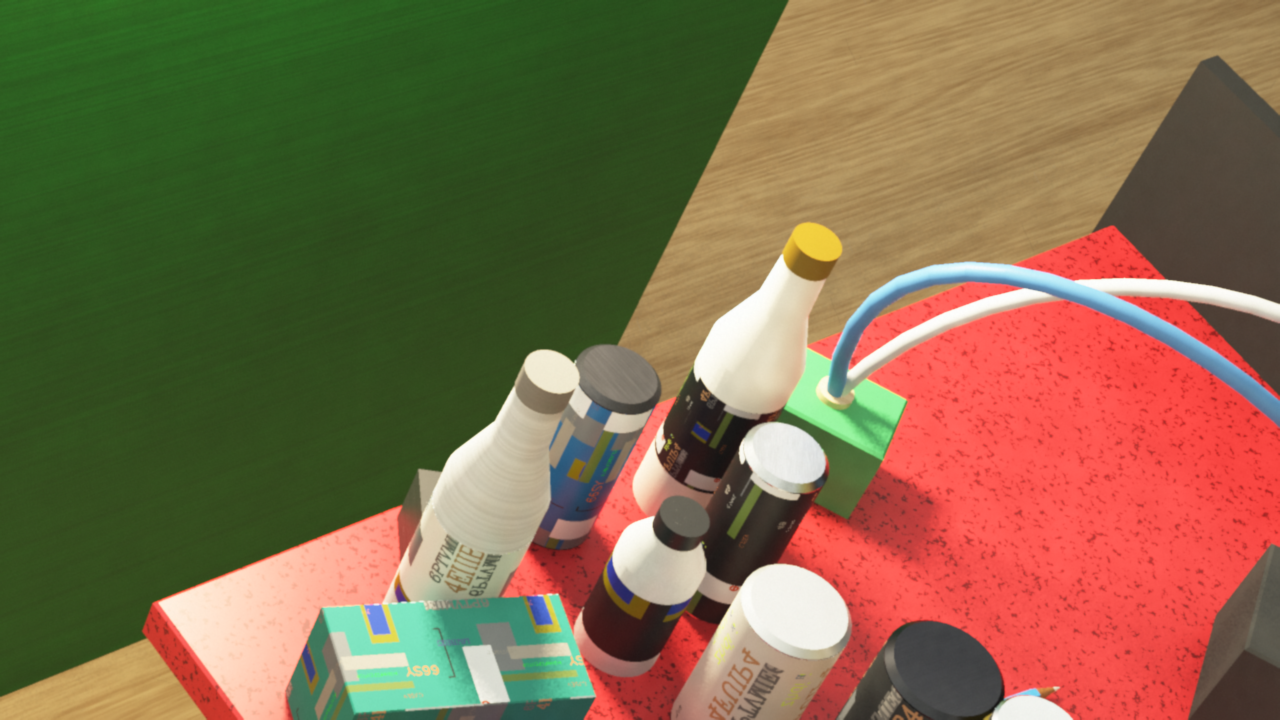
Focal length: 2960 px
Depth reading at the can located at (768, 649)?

162 cm.

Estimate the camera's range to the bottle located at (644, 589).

167 cm.

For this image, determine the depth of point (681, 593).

168 cm.

